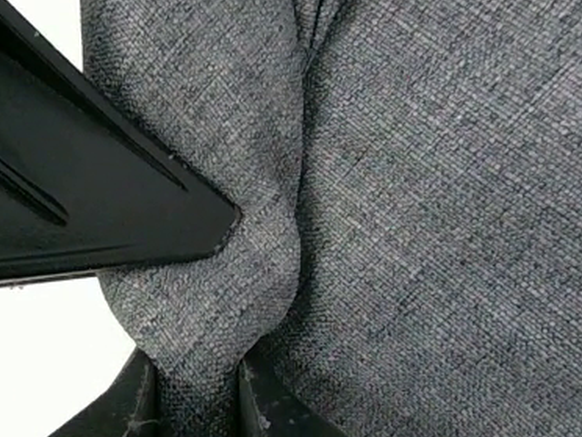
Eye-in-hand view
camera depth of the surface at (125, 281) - 12.9 cm.
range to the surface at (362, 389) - 13.6 cm.
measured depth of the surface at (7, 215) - 10.9 cm.
